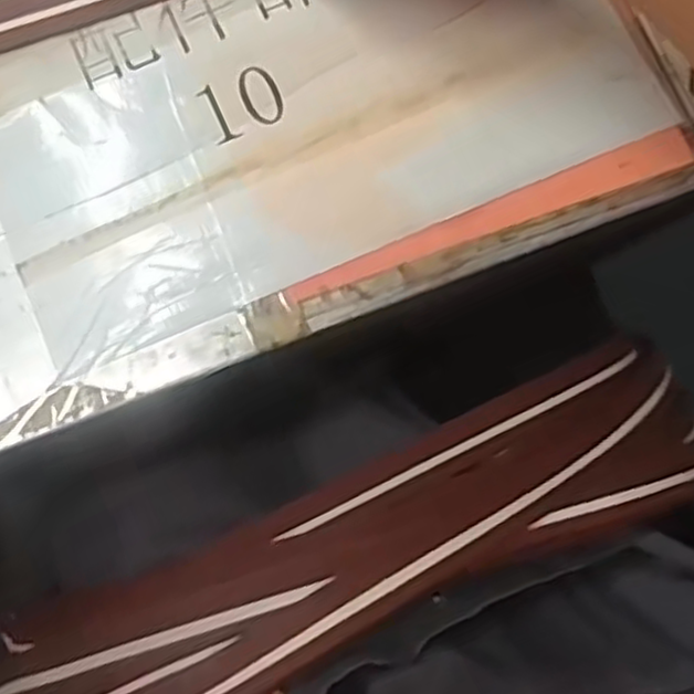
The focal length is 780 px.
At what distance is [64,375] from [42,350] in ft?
0.05

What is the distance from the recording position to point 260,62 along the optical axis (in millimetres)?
340

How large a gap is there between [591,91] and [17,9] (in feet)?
0.87

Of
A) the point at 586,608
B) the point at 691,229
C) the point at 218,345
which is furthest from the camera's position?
the point at 691,229

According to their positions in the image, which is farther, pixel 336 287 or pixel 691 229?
pixel 691 229

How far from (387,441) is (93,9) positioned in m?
0.34

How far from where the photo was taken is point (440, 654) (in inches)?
16.41

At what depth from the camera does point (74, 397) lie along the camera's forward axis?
310 millimetres

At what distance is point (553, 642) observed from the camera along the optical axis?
0.42 m

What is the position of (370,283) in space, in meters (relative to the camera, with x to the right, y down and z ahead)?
(0.009, -0.028, 0.333)

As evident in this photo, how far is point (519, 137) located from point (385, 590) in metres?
0.25

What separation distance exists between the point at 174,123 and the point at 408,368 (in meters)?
0.29

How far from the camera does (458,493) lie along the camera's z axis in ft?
1.56

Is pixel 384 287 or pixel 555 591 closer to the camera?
pixel 384 287

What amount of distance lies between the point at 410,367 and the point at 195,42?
0.987 ft

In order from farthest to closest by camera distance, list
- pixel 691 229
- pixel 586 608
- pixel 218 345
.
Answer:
pixel 691 229 > pixel 586 608 > pixel 218 345

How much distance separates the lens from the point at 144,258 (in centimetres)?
32.2

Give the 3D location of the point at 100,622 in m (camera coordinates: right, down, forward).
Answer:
(-0.153, 0.168, 0.479)

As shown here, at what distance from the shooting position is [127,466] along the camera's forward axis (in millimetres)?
506

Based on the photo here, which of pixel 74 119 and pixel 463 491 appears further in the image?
pixel 463 491

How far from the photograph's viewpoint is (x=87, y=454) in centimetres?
50.5

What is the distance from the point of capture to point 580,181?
355 millimetres

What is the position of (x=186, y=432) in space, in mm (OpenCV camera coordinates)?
(-108, 56, 512)
